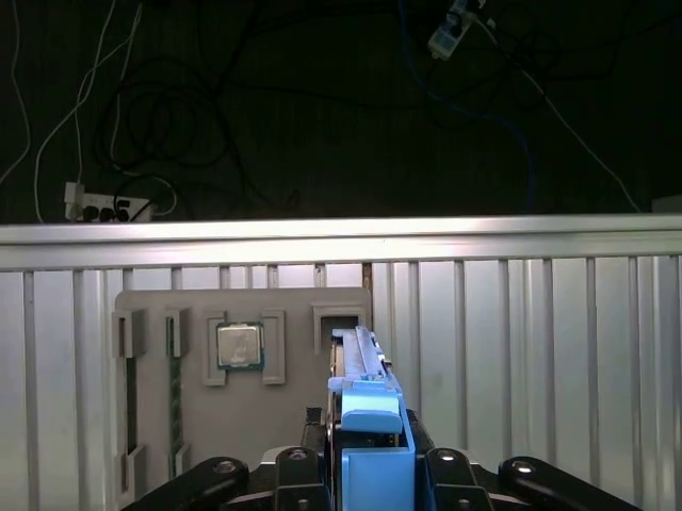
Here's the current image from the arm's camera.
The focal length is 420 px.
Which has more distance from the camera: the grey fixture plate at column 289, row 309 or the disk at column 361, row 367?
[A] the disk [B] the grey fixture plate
[B] the grey fixture plate
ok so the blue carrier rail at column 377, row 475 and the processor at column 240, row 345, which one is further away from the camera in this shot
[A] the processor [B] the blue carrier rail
[A] the processor
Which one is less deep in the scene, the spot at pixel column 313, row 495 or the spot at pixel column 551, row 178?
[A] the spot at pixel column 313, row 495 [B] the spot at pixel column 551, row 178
[A] the spot at pixel column 313, row 495
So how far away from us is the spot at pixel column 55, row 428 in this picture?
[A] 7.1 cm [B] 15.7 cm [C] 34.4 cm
[C] 34.4 cm
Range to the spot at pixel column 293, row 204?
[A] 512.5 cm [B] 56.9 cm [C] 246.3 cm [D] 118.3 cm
[D] 118.3 cm
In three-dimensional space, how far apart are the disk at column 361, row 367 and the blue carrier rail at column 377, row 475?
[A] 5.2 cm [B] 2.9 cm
[A] 5.2 cm
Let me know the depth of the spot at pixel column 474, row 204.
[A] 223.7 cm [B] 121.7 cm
[B] 121.7 cm
